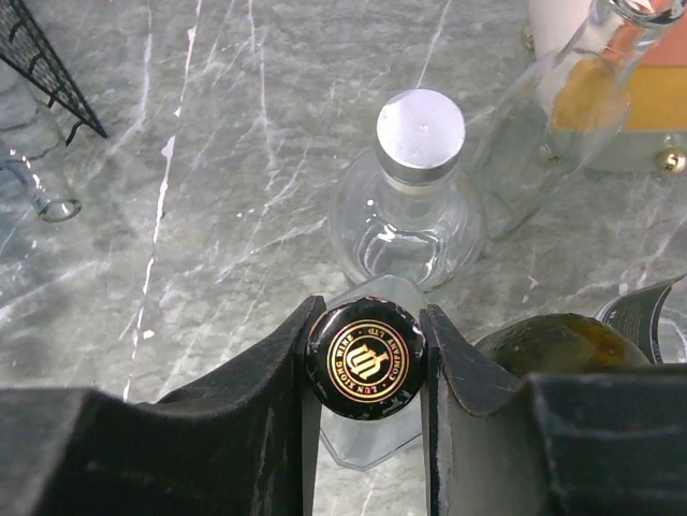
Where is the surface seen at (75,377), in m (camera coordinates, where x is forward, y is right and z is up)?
(0.394, -0.211, -0.095)

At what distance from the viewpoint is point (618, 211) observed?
0.39 meters

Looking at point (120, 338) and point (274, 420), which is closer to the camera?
point (274, 420)

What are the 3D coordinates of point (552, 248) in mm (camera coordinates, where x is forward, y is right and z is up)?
(385, 181, 8)

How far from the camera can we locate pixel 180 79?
1.480ft

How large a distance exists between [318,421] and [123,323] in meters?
0.32

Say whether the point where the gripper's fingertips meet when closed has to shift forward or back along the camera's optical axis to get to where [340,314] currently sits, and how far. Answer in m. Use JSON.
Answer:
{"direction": "back", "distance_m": 0.037}

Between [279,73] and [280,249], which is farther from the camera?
[279,73]

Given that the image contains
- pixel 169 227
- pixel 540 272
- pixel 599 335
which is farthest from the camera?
pixel 169 227

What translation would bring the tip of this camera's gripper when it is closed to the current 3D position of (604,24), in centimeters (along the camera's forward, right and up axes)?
(0.8, 8.3, 10.3)

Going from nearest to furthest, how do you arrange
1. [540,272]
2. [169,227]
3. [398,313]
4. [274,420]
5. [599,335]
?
[274,420]
[398,313]
[599,335]
[540,272]
[169,227]

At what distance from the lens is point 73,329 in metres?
0.40

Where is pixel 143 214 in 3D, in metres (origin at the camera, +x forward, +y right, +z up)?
(0.422, -0.171, 0.038)

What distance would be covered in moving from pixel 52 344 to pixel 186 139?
203mm

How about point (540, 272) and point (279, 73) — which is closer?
point (540, 272)

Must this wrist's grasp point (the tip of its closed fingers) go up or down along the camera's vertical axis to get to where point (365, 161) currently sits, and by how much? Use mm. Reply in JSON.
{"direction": "up", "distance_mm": 70}

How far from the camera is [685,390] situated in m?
0.03

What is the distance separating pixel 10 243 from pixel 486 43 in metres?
0.46

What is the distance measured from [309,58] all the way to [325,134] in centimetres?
8.2

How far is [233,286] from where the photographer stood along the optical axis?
0.40 metres

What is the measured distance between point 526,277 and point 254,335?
0.23 metres

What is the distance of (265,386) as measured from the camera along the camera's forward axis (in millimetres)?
82

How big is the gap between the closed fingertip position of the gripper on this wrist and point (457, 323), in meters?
0.25

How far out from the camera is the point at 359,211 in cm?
25.5

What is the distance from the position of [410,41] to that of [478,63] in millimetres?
69

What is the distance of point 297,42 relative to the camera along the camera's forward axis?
0.45 metres

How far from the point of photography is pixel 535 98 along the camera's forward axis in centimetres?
22.0
